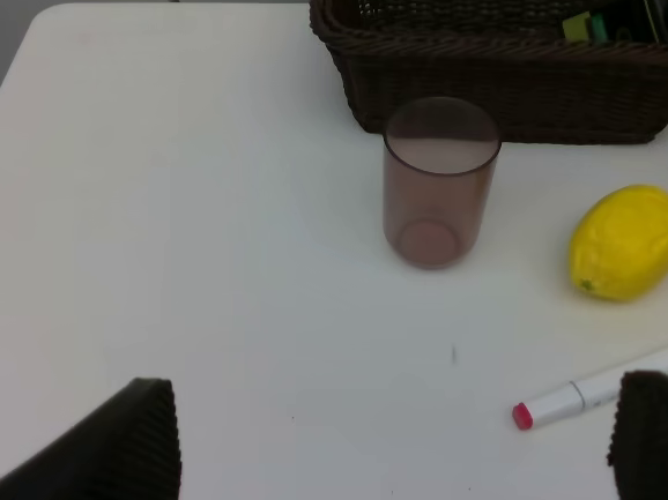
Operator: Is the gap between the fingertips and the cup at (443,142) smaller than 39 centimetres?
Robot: yep
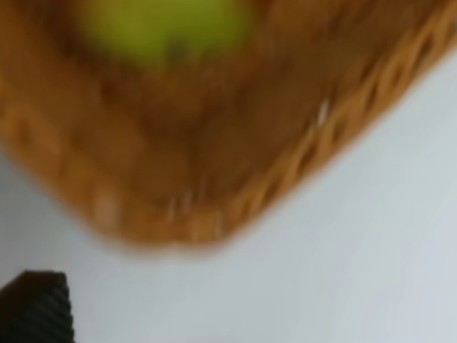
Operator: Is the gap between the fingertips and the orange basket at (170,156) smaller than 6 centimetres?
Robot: nope
